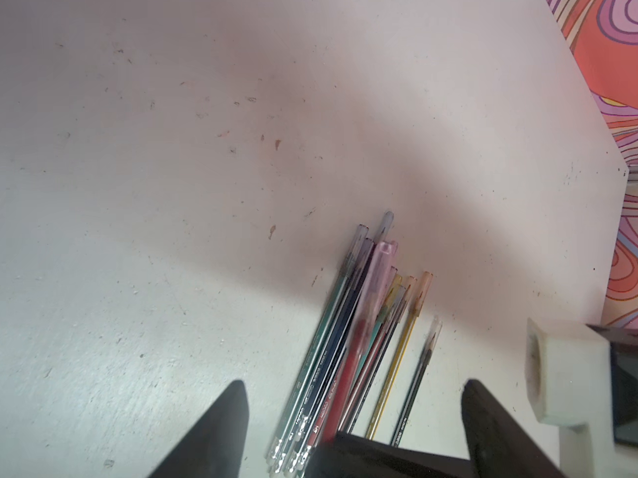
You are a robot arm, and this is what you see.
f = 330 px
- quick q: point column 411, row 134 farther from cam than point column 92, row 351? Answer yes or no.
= Yes.
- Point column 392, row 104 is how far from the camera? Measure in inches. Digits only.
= 12.1
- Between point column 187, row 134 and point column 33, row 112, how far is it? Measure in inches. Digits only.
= 2.9
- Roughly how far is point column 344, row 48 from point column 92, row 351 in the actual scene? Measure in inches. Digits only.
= 10.7
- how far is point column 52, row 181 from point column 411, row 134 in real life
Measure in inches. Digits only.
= 11.1
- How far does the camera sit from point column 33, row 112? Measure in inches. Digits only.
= 7.4
